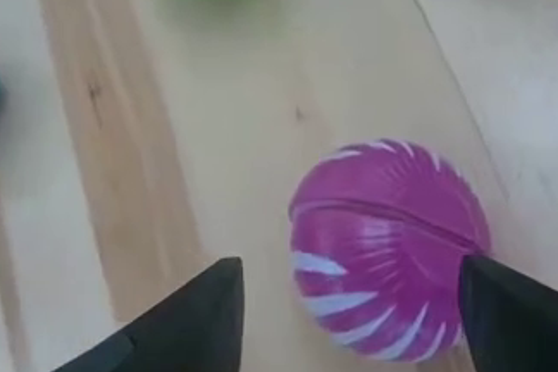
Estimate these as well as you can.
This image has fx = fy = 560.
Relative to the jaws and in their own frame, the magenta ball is 0.9 centimetres to the right, 0.4 centimetres up and 1.8 centimetres forward.
